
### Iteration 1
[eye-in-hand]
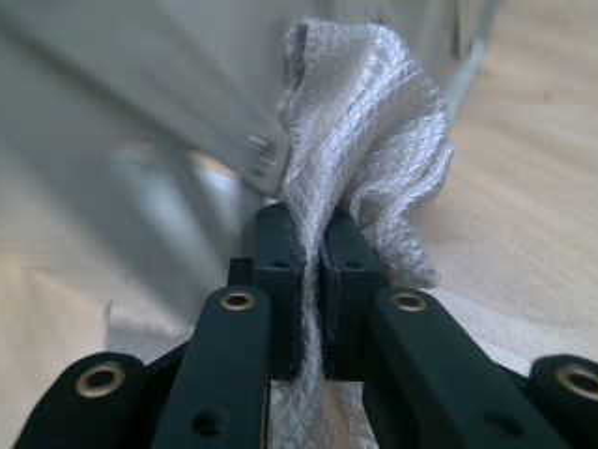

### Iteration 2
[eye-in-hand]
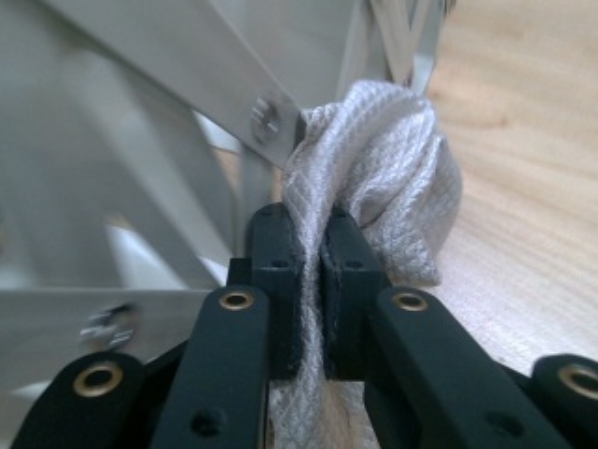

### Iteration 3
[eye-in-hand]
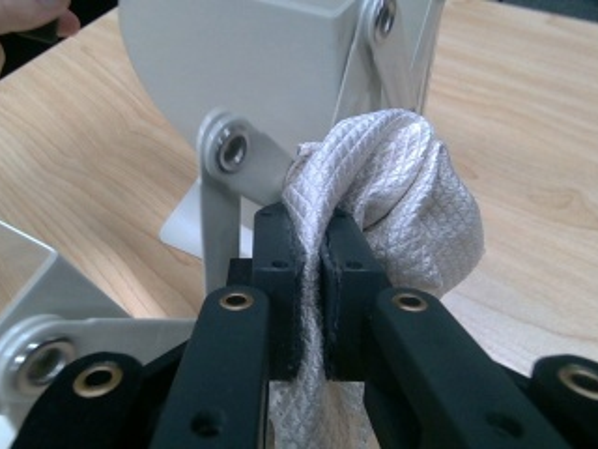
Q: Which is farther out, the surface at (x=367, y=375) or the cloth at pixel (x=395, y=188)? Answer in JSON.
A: {"result": "cloth at pixel (x=395, y=188)"}
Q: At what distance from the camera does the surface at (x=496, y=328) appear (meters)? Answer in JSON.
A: {"result_m": 0.200}
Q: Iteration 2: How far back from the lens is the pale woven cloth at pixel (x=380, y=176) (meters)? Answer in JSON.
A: {"result_m": 0.114}
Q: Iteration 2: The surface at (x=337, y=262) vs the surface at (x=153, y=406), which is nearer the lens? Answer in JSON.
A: {"result": "surface at (x=153, y=406)"}
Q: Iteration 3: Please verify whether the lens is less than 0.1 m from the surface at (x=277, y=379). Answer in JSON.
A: {"result": true}
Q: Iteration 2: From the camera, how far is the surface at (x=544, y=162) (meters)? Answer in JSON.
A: {"result_m": 0.177}
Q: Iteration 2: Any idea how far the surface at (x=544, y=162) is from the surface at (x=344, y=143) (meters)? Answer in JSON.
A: {"result_m": 0.116}
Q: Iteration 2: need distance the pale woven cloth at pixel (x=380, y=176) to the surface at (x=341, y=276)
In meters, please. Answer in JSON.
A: {"result_m": 0.045}
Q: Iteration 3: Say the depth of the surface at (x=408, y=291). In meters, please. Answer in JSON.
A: {"result_m": 0.077}
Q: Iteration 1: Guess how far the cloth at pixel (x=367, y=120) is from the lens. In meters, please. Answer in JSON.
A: {"result_m": 0.107}
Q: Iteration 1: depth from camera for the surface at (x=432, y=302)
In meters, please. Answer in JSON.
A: {"result_m": 0.074}
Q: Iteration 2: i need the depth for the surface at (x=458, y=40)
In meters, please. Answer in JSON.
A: {"result_m": 0.222}
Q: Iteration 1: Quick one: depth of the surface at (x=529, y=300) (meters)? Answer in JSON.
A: {"result_m": 0.159}
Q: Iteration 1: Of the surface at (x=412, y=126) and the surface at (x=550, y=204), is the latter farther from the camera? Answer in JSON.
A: {"result": true}
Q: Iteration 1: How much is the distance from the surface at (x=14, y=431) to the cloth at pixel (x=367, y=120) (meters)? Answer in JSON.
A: {"result_m": 0.179}
